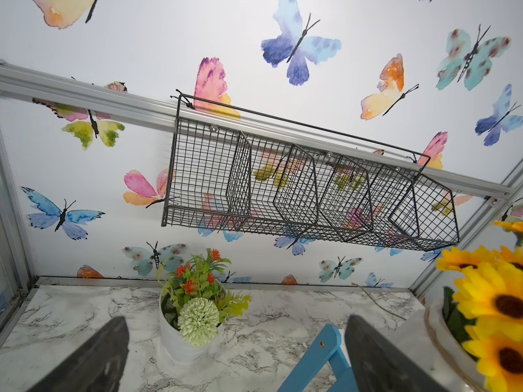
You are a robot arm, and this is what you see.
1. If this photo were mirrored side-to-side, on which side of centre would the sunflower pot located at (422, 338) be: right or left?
left
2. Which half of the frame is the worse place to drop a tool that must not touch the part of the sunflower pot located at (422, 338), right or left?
right
